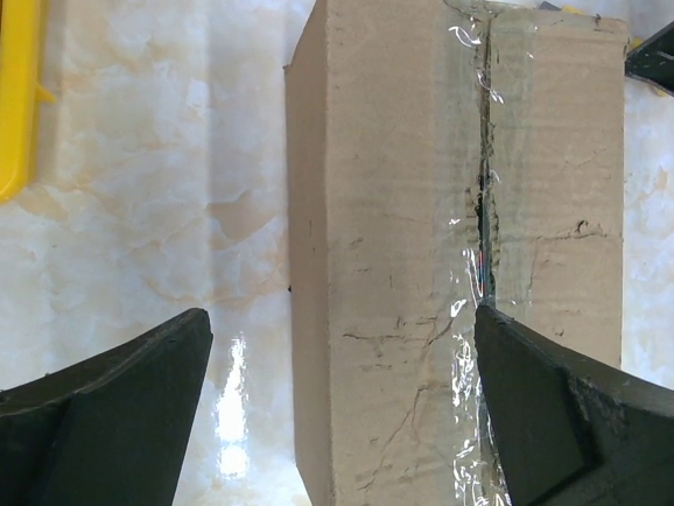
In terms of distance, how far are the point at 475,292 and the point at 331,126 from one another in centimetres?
10.6

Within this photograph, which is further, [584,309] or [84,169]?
[84,169]

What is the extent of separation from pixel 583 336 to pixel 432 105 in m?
0.146

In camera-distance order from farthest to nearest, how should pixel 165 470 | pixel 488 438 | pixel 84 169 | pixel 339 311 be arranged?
pixel 84 169 > pixel 488 438 > pixel 339 311 > pixel 165 470

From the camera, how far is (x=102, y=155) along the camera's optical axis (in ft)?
0.887

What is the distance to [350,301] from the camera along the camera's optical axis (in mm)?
206

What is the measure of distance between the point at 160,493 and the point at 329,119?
0.153 metres

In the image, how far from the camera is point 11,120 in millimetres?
203

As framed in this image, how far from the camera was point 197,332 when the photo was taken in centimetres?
13.5

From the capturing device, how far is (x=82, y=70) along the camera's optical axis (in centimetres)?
26.7

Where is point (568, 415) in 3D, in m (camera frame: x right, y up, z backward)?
(0.044, -0.031, -0.085)

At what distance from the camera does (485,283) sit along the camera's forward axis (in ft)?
0.743

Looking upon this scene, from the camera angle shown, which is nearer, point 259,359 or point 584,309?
point 584,309

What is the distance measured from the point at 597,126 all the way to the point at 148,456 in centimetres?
25.3

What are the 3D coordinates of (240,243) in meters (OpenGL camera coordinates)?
(-0.062, 0.006, -0.293)

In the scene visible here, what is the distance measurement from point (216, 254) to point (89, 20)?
0.156 meters

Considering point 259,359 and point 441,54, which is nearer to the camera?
point 441,54

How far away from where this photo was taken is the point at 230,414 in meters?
0.293

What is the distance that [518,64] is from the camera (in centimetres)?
22.6

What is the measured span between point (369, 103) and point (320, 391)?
13.7 centimetres

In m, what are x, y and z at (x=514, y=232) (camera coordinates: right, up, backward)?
(0.090, 0.010, -0.230)

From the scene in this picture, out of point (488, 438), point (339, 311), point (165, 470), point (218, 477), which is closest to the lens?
point (165, 470)

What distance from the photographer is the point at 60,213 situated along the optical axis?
10.44 inches
